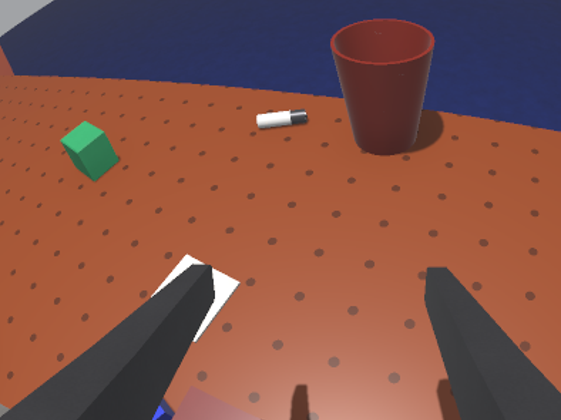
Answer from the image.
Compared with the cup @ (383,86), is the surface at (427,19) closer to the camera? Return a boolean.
false

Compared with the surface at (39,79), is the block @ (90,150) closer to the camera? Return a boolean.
true

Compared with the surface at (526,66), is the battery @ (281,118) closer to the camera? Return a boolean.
true

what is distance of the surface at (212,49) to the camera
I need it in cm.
220.3 centimeters

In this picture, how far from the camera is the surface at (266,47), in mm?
2094 millimeters

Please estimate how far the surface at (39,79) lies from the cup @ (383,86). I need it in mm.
659 millimeters

